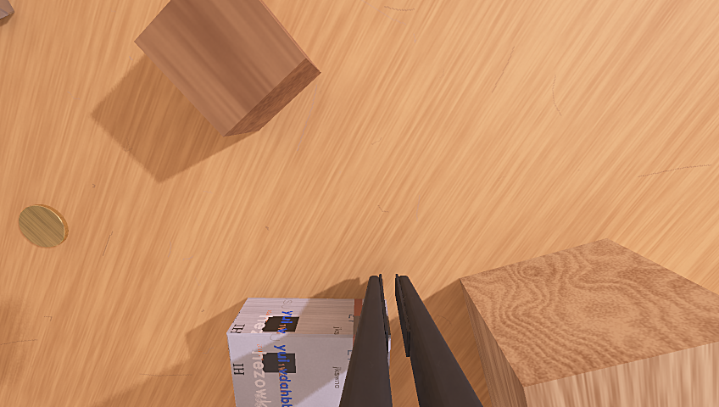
Prompt: distance from fingertips to the cube near <228, 60>? Report lengths in cm. Use a full sentence.
Response: The gap from the gripper tips to the cube near <228, 60> is around 9.6 cm.

Prompt: how far ahead along the gripper direction is the coin
Report lengths in cm. Use a full sentence.
Response: Measured along the approach axis, the fingertips are short of the coin by 0.6 cm.

Prompt: What's the approach-axis offset to the surface at <12, 332> from the fingertips? Report lengths in cm. Use a full sentence.
Response: The remaining forward travel before the fingers are even with the surface at <12, 332> is 0.8 cm.

Prompt: How much reach is still needed along the approach axis to get level with the surface at <382, 261>? Report lengths in cm. Use a full sentence.
Response: Along where the gripper points, the separation between its tips and the surface at <382, 261> is 0.8 cm.

